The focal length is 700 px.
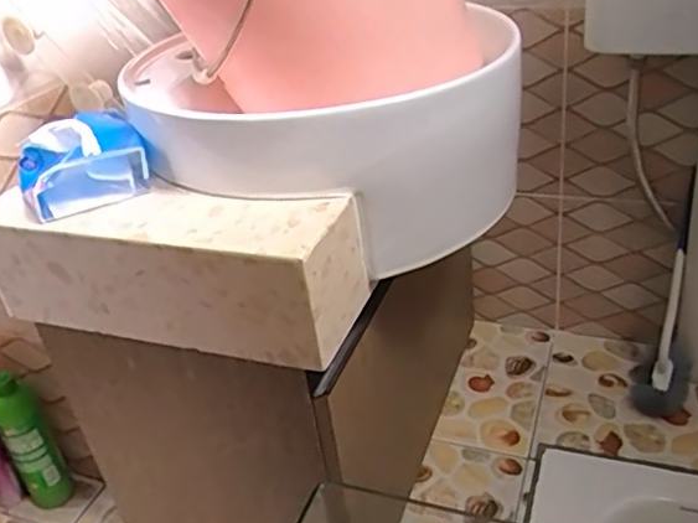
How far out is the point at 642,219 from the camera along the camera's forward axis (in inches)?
41.95

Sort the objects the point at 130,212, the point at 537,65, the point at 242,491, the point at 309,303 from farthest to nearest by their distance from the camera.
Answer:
the point at 537,65 → the point at 242,491 → the point at 130,212 → the point at 309,303

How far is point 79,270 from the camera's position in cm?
65.8

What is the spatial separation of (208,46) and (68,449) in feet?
2.235

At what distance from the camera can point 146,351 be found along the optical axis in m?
0.732

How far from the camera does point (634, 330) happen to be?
3.868ft

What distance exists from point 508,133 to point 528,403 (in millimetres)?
568

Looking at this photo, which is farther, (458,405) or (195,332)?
(458,405)

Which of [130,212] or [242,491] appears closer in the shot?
[130,212]

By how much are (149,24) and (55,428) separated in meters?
0.592

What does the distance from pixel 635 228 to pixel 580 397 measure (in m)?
0.282

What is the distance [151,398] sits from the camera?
0.775 metres

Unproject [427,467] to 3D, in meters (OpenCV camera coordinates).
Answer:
(0.116, 0.305, 1.038)

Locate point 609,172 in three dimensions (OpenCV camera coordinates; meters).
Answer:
(0.398, -0.135, 1.044)

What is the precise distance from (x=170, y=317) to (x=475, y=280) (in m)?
0.719

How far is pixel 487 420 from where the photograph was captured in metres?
1.090

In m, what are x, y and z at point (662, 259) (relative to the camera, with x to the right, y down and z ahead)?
(0.495, -0.003, 1.082)

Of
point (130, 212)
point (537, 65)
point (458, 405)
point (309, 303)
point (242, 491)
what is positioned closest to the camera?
point (309, 303)

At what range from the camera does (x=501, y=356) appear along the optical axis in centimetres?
120.5

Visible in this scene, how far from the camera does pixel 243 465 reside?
2.518ft

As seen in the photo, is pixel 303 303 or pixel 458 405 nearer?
pixel 303 303

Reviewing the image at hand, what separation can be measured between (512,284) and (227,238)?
746 millimetres

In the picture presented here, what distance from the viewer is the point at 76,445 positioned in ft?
3.465
